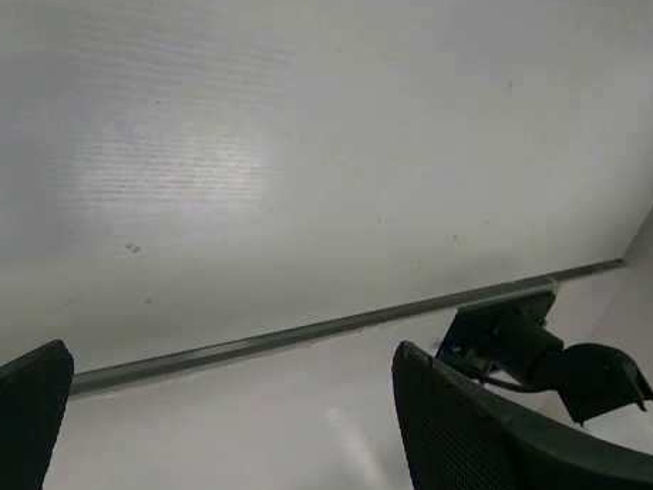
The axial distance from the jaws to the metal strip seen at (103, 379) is 92 millimeters.
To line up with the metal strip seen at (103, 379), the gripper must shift left.
